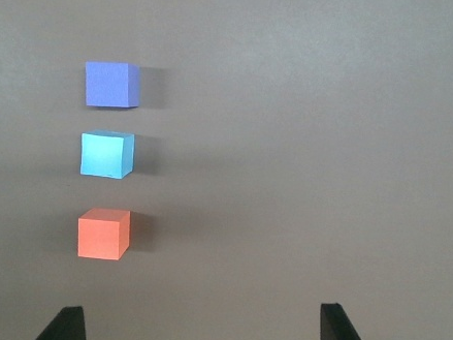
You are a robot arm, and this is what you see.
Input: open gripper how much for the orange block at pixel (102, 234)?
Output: 78 millimetres
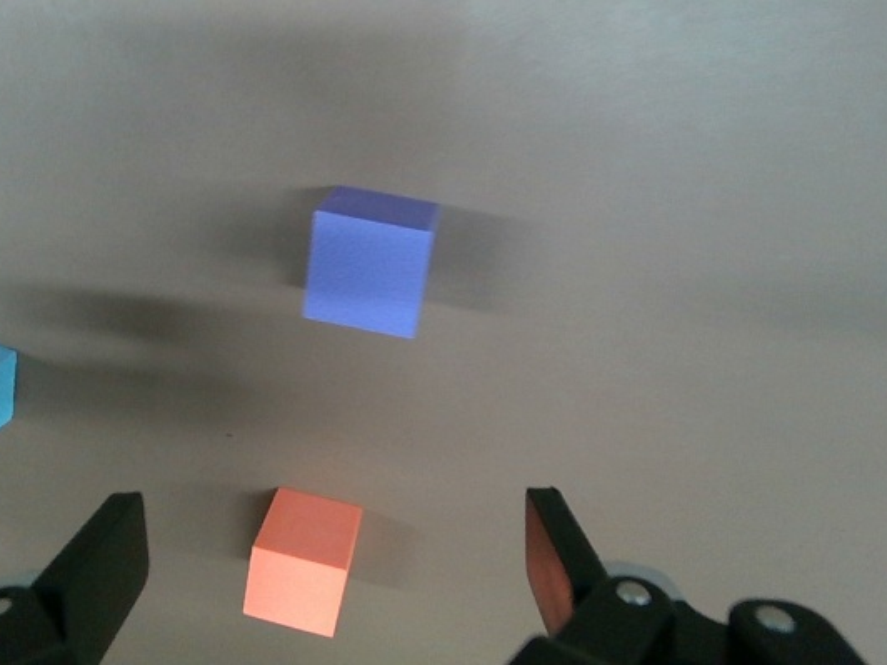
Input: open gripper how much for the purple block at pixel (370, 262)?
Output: 61 millimetres
